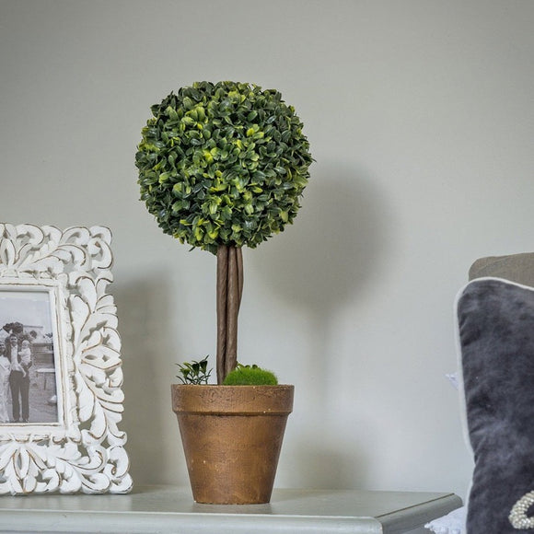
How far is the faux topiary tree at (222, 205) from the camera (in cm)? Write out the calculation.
Edges: (141, 130), (236, 360)
Real size ≈ 24.2 cm
Apparent size = √((236 - 141)² + (360 - 130)²) = 249 px
Focal length ≈ 1760 px
Depth = focal length · real size / apparent size = 1760 · 24.2 / 249 = 171.1 cm
